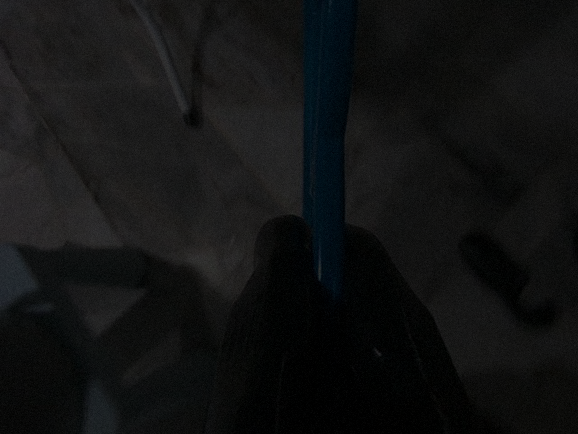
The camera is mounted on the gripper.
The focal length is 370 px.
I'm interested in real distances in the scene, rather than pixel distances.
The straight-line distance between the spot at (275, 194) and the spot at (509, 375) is 52.3cm.
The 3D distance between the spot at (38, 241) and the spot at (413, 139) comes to 81.9cm.
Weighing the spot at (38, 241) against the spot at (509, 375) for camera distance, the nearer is the spot at (509, 375).
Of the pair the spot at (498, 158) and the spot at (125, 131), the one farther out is the spot at (125, 131).
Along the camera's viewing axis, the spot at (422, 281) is 66.2cm out.
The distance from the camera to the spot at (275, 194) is 73.5cm.
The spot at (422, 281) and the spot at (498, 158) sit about 27.8cm from each other.
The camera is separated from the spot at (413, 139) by 71.9cm.
